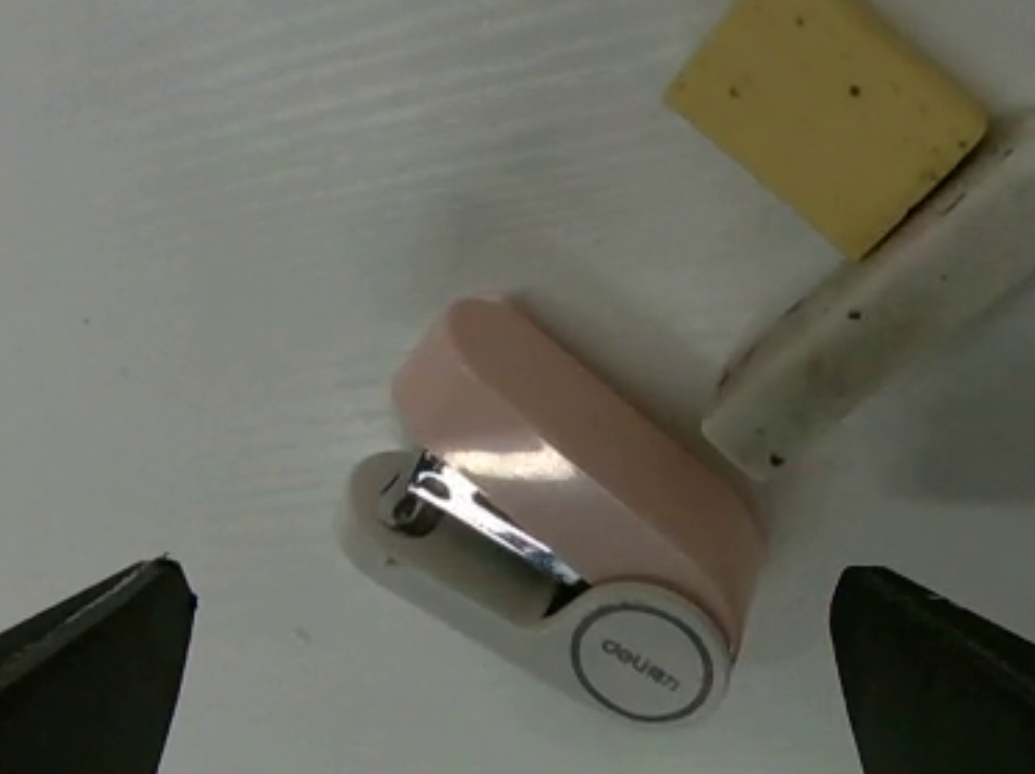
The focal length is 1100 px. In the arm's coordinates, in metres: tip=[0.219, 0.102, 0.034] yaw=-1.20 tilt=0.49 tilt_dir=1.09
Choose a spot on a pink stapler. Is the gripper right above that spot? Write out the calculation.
Pink stapler: at (556, 531)
Spot straight below the gripper: (528, 549)
Gap right in the image ≈ 0.004 m
Gap up in the image ≈ 0.004 m
Image right, in the arm's axes = (cos(yaw), sin(yaw)) = (cos(-1.20), sin(-1.20)) = (0.362, -0.932)
Image up, in the arm's axes = (-sin(yaw), cos(yaw)) = (0.932, 0.362)
Move = gap right × image right + gap up × image up = 0.004 × (0.362, -0.932) + 0.004 × (0.932, 0.362) = (0.005, -0.002) m
New position = tip + move = (0.219, 0.102) + (0.005, -0.002) = (0.224, 0.100) m
Length of the move = √(0.005² + (-0.002)²) = 0.005 m
Lined up (within 0.02 m)? 0.005 < 0.02, so yes
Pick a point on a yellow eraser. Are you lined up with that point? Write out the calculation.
Yellow eraser: at (825, 95)
Spot straight below the gripper: (528, 549)
Gap right in the image ≈ 0.033 m
Gap up in the image ≈ 0.063 m
Image right, in the arm's axes = (cos(yaw), sin(yaw)) = (cos(-1.20), sin(-1.20)) = (0.362, -0.932)
Image up, in the arm's axes = (-sin(yaw), cos(yaw)) = (0.932, 0.362)
Move = gap right × image right + gap up × image up = 0.033 × (0.362, -0.932) + 0.063 × (0.932, 0.362) = (0.071, -0.008) m
New position = tip + move = (0.219, 0.102) + (0.071, -0.008) = (0.290, 0.094) m
Length of the move = √(0.071² + (-0.008)²) = 0.071 m
Lined up (within 0.02 m)? 0.071 ≥ 0.02, so no
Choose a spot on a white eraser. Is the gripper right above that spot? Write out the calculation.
White eraser: at (903, 289)
Spot straight below the gripper: (528, 549)
Gap right in the image ≈ 0.045 m
Gap up in the image ≈ 0.043 m
Image right, in the arm's axes = (cos(yaw), sin(yaw)) = (cos(-1.20), sin(-1.20)) = (0.362, -0.932)
Image up, in the arm's axes = (-sin(yaw), cos(yaw)) = (0.932, 0.362)
Move = gap right × image right + gap up × image up = 0.045 × (0.362, -0.932) + 0.043 × (0.932, 0.362) = (0.056, -0.026) m
New position = tip + move = (0.219, 0.102) + (0.056, -0.026) = (0.275, 0.076) m
Length of the move = √(0.056² + (-0.026)²) = 0.062 m
Lined up (within 0.02 m)? 0.062 ≥ 0.02, so no
